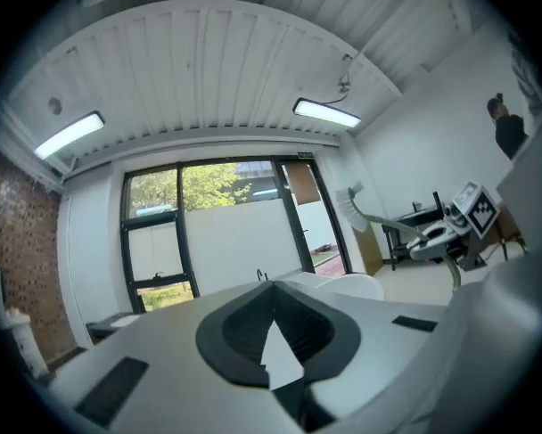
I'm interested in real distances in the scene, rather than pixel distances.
> Report the point-to-point distance between pixel (295,188) and pixel (272,162).
0.76m.
> between pixel (371,234) and pixel (197,197) which is further from camera
Pixel (371,234).
> In terms of distance to the camera, which is greater: pixel (272,162) or pixel (163,240)?
Pixel (272,162).
> camera to pixel (295,188) distance pls
2.81m.
> Along the viewing direction, how far away is pixel (282,227)?
2.50m.
> How far off is pixel (165,120) from whoever took this picture?
1.53m.
> If I drew a straight line from pixel (163,240) to pixel (282,227), how long would it be?
2.04m.
